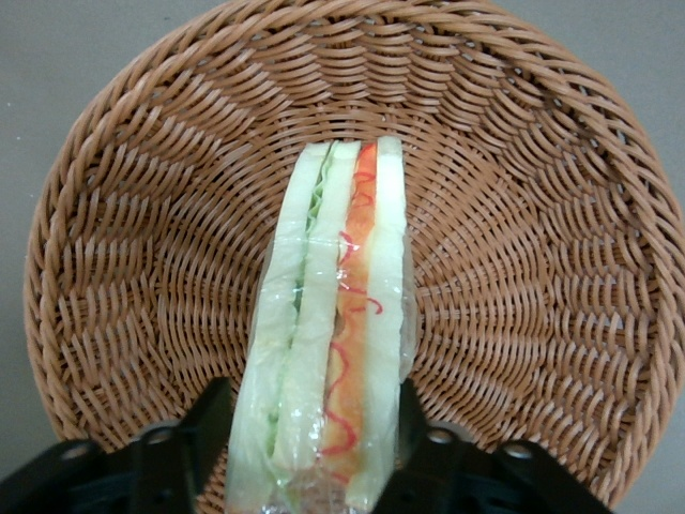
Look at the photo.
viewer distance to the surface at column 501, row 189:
20.9 cm
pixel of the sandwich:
column 337, row 322
